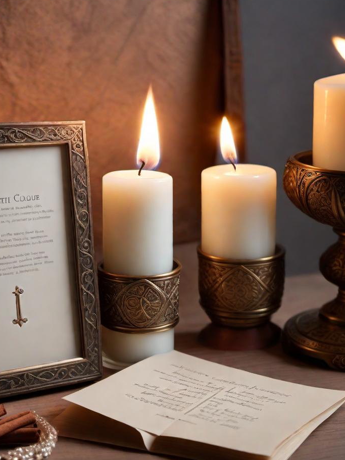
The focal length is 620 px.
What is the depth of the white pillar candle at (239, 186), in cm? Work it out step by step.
Edges: (224, 117), (224, 259)
Actual size ≈ 18.5 cm
Size in the image = 259 − 117 = 142 px
Distance = focal length × actual size ÷ size in the image = 620 × 18.5 ÷ 142 = 80.8 cm
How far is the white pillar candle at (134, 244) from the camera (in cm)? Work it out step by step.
Edges: (150, 87), (148, 358)
Actual size ≈ 33.6 cm
Size in the image = √((150 − 148)² + (358 − 87)²) = 271 px
Distance = focal length × actual size ÷ size in the image = 620 × 33.6 ÷ 271 = 76.9 cm
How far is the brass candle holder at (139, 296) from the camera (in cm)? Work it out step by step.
Edges: (98, 296), (179, 296)
Actual size ≈ 9.8 cm
Size in the image = 179 − 98 = 81 px
Distance = focal length × actual size ÷ size in the image = 620 × 9.8 ÷ 81 = 75.0 cm
